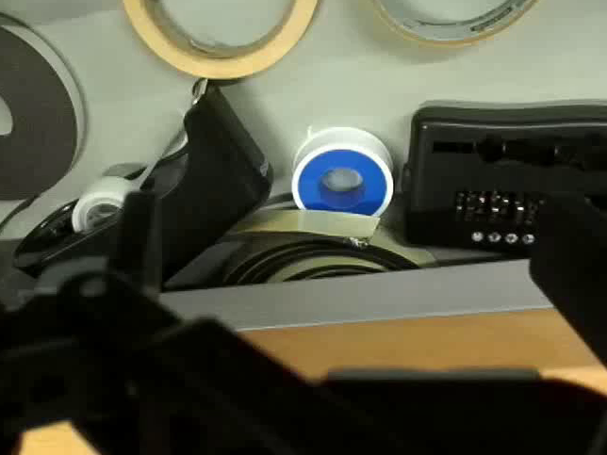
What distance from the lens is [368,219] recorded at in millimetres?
377

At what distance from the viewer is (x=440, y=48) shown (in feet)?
1.161

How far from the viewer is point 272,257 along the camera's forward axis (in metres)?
0.383

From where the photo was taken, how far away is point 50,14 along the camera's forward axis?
0.356 m

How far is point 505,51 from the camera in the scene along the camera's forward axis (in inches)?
13.88

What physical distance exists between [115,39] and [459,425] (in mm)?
322

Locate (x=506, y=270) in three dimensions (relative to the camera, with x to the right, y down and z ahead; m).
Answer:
(0.090, 0.019, 0.323)

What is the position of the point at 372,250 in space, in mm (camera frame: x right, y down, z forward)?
(37, 12, 380)

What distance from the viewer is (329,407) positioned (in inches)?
3.13

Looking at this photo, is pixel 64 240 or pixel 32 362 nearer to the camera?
pixel 32 362

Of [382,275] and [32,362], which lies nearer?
[32,362]

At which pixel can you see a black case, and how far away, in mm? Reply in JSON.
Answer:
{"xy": [549, 179], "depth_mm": 366}

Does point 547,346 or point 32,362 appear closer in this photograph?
point 32,362

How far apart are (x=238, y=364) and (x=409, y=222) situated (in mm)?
305

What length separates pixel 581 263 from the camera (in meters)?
0.150

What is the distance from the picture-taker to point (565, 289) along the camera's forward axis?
0.516 ft

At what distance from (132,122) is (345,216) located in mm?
132

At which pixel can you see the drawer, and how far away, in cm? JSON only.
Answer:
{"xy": [350, 84], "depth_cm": 36.6}
